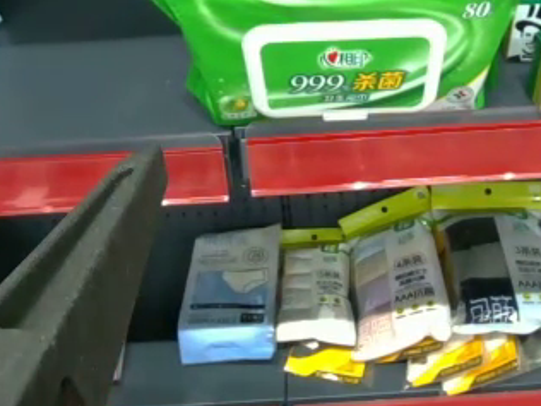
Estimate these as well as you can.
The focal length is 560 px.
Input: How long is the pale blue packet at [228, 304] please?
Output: It comes to about 18 cm.
